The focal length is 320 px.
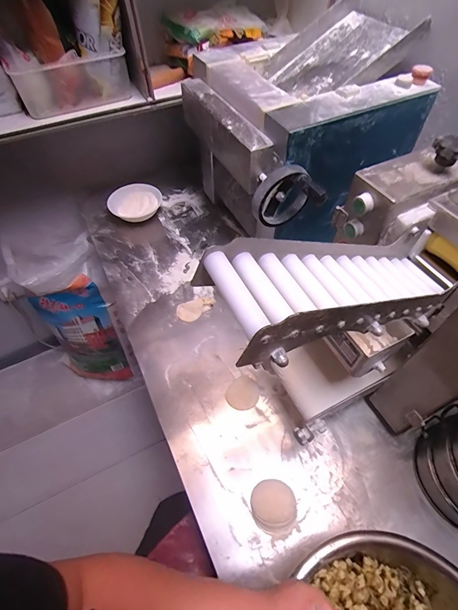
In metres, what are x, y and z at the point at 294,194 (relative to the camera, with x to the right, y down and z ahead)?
(0.137, -0.234, 0.674)

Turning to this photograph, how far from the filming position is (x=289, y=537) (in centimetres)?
55.1

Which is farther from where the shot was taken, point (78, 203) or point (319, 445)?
point (78, 203)

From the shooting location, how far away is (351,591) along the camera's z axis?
0.464 metres

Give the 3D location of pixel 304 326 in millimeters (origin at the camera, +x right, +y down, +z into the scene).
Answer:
(64, 18, 271)

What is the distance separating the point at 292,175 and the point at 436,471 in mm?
560

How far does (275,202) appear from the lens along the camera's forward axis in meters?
0.619

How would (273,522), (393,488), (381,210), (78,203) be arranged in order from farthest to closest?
(78,203) > (393,488) > (273,522) > (381,210)

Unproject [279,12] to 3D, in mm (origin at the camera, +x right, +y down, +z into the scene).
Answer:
(151, -880, 962)

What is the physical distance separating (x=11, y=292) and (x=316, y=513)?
4.201 feet

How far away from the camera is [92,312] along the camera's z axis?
4.000ft

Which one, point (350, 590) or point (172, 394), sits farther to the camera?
point (172, 394)

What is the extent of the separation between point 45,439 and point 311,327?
156.3 centimetres

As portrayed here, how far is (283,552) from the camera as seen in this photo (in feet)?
1.774

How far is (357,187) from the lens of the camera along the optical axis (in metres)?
0.468

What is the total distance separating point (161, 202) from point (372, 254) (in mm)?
756

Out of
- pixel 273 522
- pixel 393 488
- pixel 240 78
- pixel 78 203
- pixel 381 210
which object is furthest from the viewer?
pixel 78 203

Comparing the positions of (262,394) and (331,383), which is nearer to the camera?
(331,383)

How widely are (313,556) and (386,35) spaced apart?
0.999 meters

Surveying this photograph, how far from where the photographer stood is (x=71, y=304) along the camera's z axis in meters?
1.206

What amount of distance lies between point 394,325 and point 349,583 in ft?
1.272

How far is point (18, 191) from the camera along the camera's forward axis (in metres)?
0.921

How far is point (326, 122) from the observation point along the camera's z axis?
57.5cm
